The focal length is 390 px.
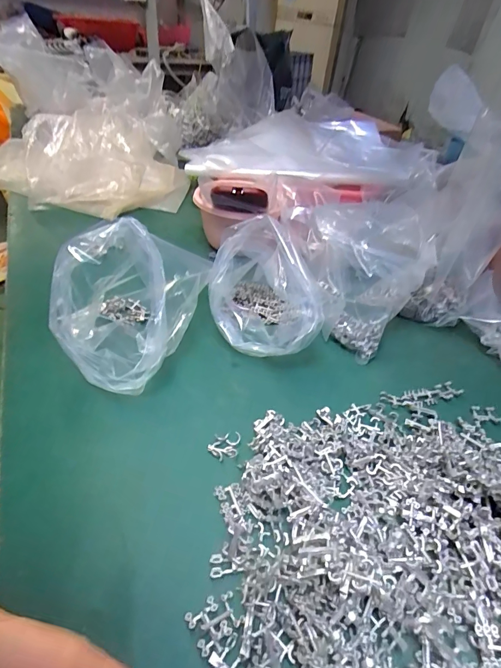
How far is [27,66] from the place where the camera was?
1089 mm

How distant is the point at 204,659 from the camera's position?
0.25 meters

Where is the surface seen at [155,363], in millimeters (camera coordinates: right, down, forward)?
(-98, 31, 408)

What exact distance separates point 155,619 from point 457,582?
0.714 ft

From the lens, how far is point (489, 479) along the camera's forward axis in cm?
31.9

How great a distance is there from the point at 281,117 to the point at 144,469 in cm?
82.7

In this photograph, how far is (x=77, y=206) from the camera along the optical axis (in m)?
0.75

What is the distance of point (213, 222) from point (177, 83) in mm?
1789

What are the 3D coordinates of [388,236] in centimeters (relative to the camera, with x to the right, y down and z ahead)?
(18.9, -13.4, 53.7)

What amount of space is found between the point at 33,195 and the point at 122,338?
479 millimetres

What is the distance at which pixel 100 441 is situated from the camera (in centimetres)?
36.8

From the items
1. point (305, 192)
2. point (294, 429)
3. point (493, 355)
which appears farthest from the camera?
point (305, 192)

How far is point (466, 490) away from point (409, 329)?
0.26 m

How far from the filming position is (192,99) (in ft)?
3.54

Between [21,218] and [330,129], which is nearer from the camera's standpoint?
[21,218]

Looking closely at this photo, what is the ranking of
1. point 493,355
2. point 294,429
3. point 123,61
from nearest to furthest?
1. point 294,429
2. point 493,355
3. point 123,61

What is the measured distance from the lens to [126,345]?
45.2 cm

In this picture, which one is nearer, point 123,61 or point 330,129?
point 330,129

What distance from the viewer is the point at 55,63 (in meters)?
1.14

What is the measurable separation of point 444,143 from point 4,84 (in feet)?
4.67

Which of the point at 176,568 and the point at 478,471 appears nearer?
the point at 176,568

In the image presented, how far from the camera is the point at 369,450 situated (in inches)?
14.46

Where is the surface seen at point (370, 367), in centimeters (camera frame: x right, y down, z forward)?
(14.7, 4.1, 48.1)
